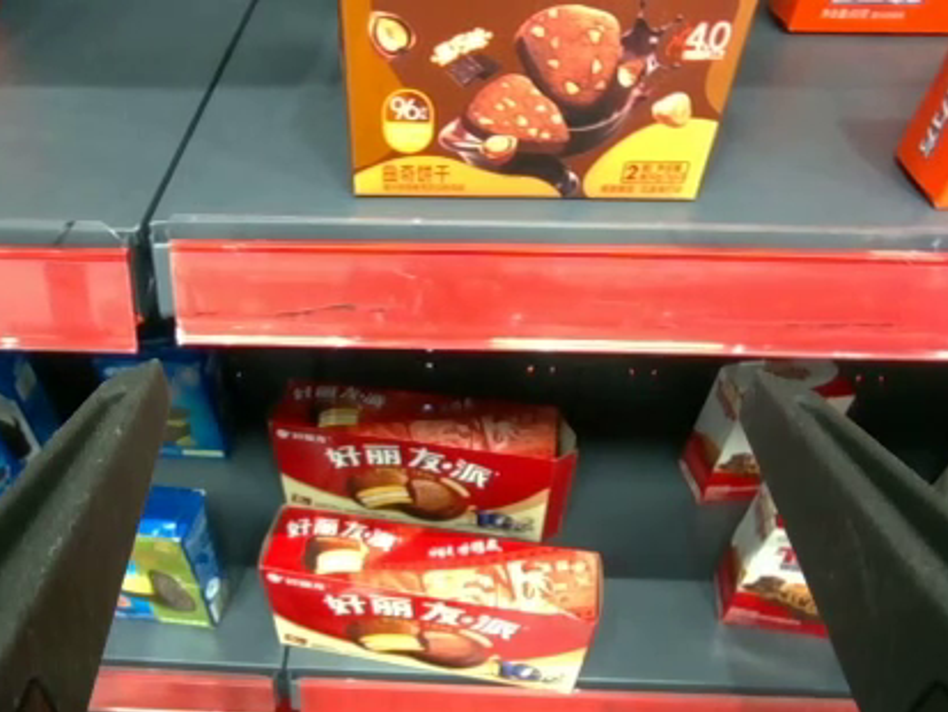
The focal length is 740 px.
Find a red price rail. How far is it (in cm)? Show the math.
Pixel: (641, 299)
Opposite edges: (657, 354), (660, 248)
Size in the image = √((660 - 657)² + (354 - 248)²) = 106 px
Real size ≈ 4.2 cm
Distance from the camera = focal length × real size / size in the image = 740 × 4.2 / 106 = 29.3 cm
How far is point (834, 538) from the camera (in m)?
0.10
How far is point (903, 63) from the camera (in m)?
0.36
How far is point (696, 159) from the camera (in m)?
0.27
